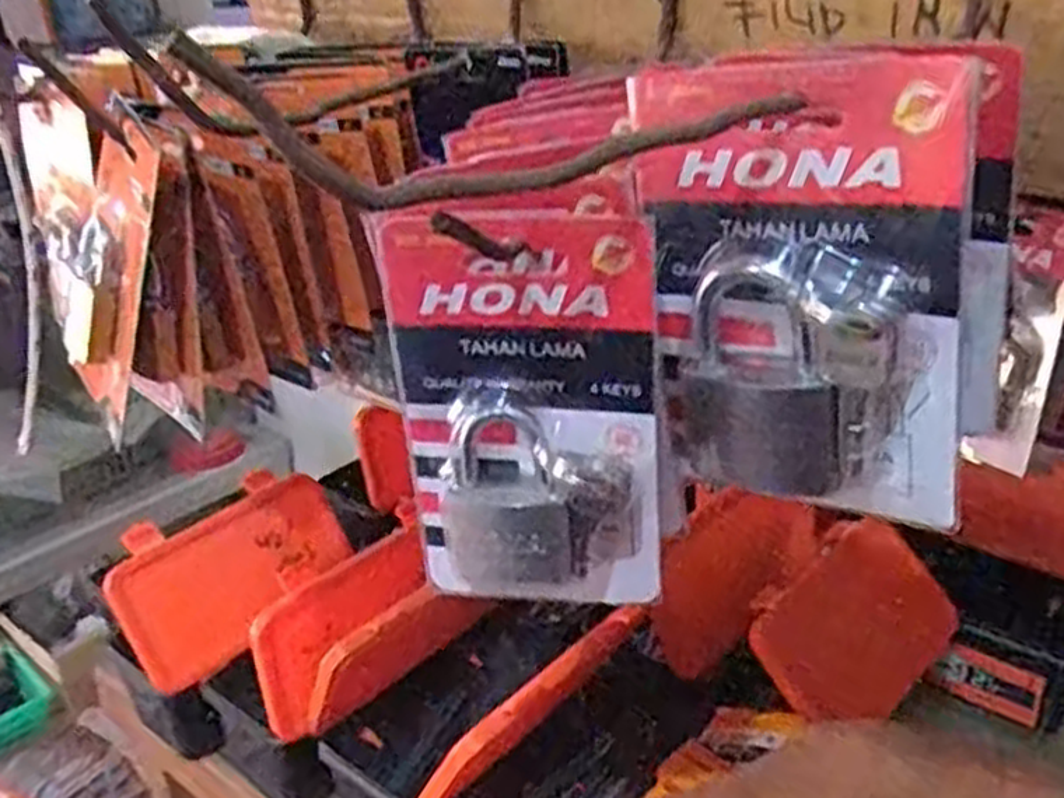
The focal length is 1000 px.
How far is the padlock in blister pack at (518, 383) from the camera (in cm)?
25.4
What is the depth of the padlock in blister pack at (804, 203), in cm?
25.0
